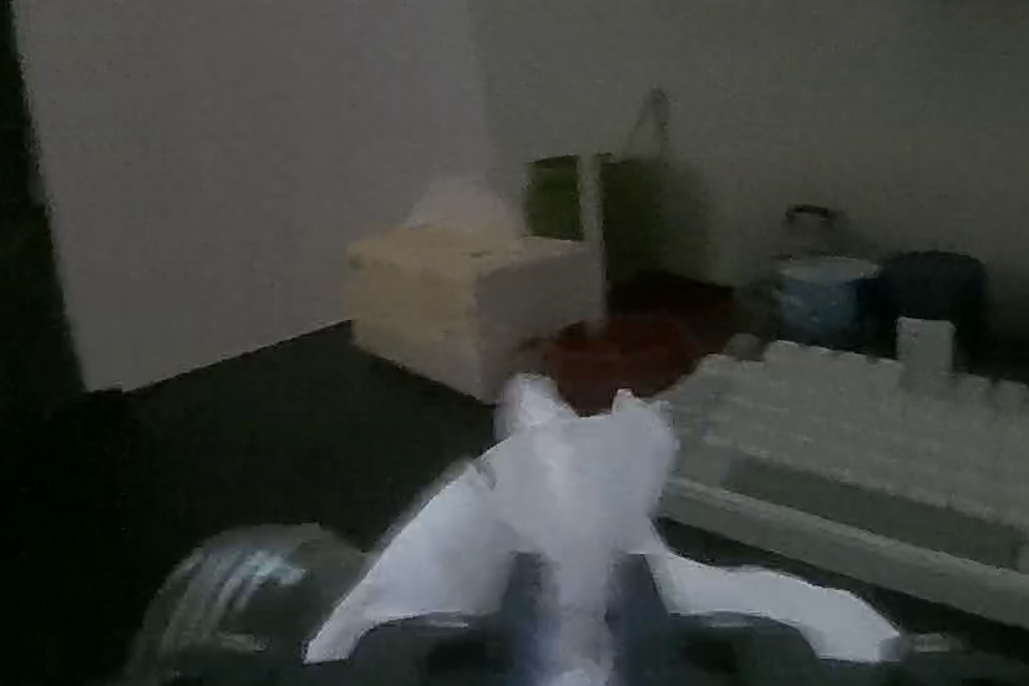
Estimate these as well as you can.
Input: What's the grasp width for the tissue box?
[a] 19.1 cm
[b] 8.9 cm
Output: [b] 8.9 cm
